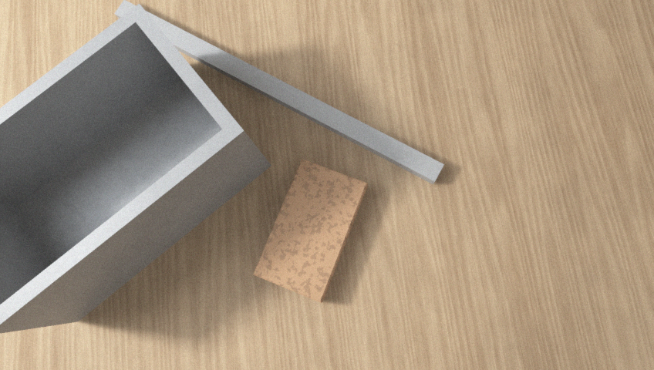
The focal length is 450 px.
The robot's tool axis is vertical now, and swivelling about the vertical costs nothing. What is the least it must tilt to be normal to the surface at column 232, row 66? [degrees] 0
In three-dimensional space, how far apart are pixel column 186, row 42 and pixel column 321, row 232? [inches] 5.9
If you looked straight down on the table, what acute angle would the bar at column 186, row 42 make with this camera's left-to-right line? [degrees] 30
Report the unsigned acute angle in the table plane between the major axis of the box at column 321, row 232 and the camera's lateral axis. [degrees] 68
